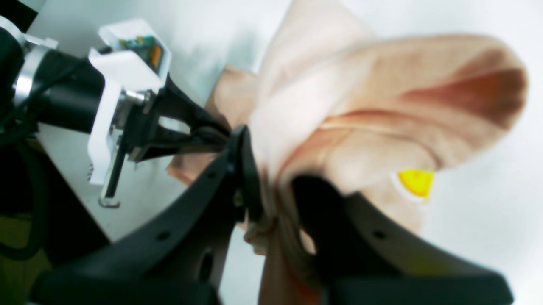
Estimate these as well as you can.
Question: Tell me which of point (533, 173) and point (405, 17) is more distant from the lens.
Answer: point (405, 17)

Question: Checking: how far is point (208, 90) from my camera right now, in cm? A rough figure will do.
Answer: about 30 cm

Question: Is point (261, 52) more than 20 cm from where the picture was taken?
Answer: yes

Question: Depth reading at point (77, 154), in cm? A rough figure will do.
Answer: about 35 cm

Question: So how far away from us is point (499, 251) in this picture, in cm? A rough figure will do.
Answer: about 19 cm

